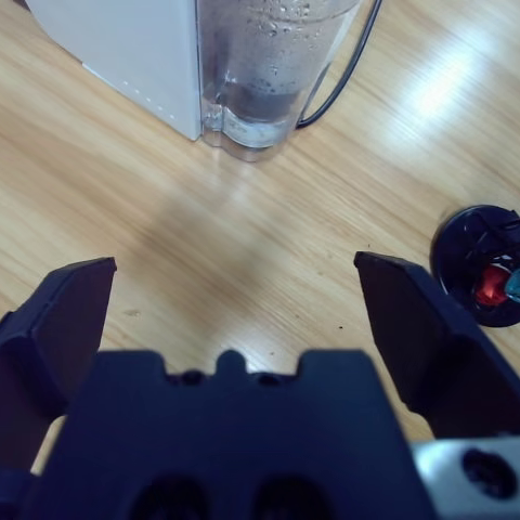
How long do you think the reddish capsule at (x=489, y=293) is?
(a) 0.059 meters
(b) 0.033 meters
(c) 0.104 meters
b
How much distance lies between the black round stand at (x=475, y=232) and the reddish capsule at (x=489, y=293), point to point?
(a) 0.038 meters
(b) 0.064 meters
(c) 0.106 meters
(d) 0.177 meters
b
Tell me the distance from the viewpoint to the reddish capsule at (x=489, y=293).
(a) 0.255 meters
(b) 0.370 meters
a
